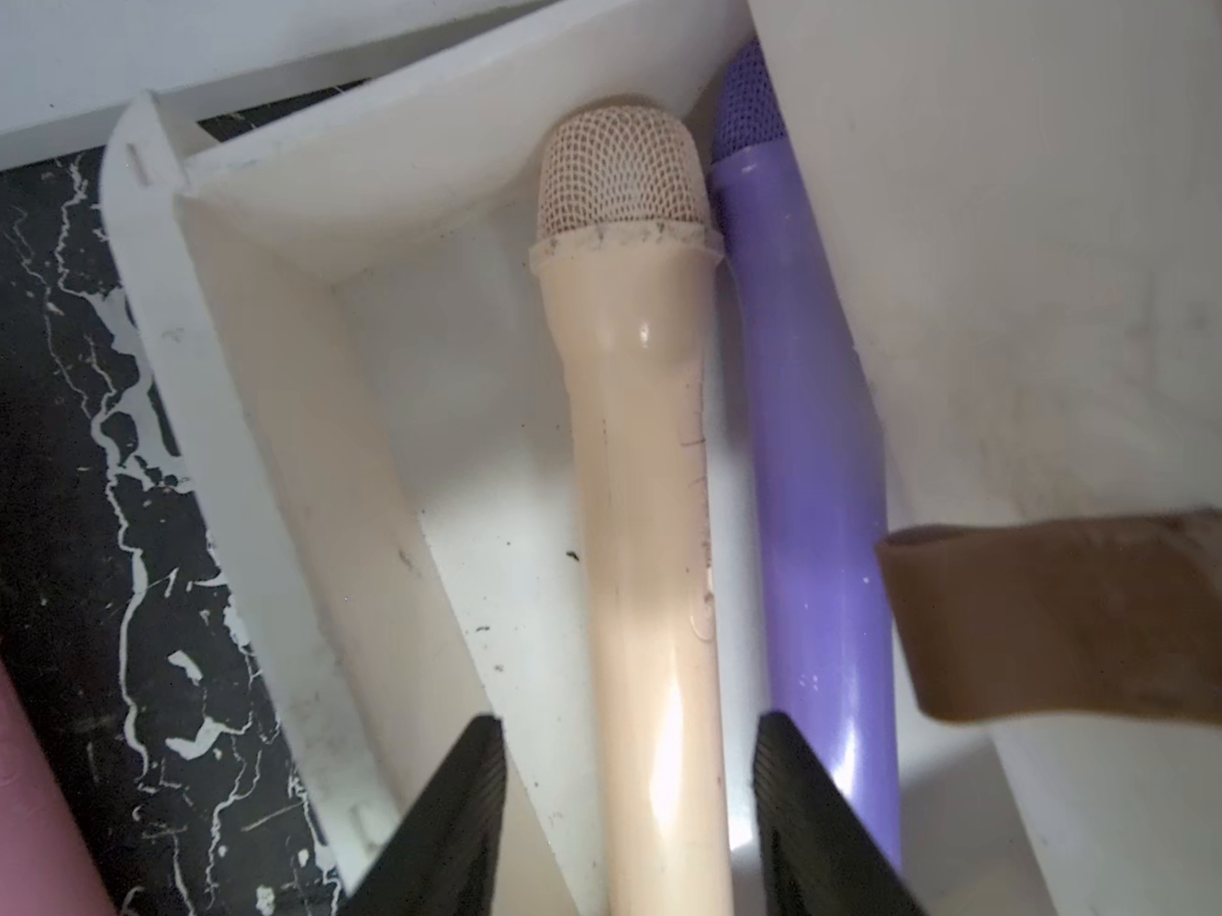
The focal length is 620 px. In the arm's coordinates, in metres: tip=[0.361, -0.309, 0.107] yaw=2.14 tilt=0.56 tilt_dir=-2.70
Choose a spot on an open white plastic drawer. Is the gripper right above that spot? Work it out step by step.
Open white plastic drawer: at (220, 394)
Going straight down, the gripper lands at: (617, 641)
Gap right in the picture ~ -0.077 m
Gap up in the picture ~ 0.053 m
Picture right, in the arm's axes = (cos(yaw), sin(yaw)) = (cos(2.14), sin(2.14)) = (-0.539, 0.842)
Picture up, in the arm's axes = (-sin(yaw), cos(yaw)) = (-0.842, -0.539)
Move = gap right * picture right + gap up * picture up = -0.077 * (-0.539, 0.842) + 0.053 * (-0.842, -0.539) = (-0.003, -0.093) m
Goal = tip + move = (0.361, -0.309) + (-0.003, -0.093) = (0.358, -0.402) m
Length of the move = sqrt((-0.003)**2 + (-0.093)**2) = 0.093 m
Lined up (within 0.02 m)? 0.093 >= 0.02, so no
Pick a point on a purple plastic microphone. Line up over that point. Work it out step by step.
Purple plastic microphone: at (811, 433)
Going straight down, the gripper lands at: (617, 641)
Gap right in the picture ~ 0.047 m
Gap up in the picture ~ 0.047 m
Picture right, in the arm's axes = (cos(yaw), sin(yaw)) = (cos(2.14), sin(2.14)) = (-0.539, 0.842)
Picture up, in the arm's axes = (-sin(yaw), cos(yaw)) = (-0.842, -0.539)
Move = gap right * picture right + gap up * picture up = 0.047 * (-0.539, 0.842) + 0.047 * (-0.842, -0.539) = (-0.065, 0.014) m
Goal = tip + move = (0.361, -0.309) + (-0.065, 0.014) = (0.296, -0.295) m
Length of the move = sqrt((-0.065)**2 + 0.014**2) = 0.066 m
Lined up to begin with (within 0.02 m)? 0.066 >= 0.02, so no
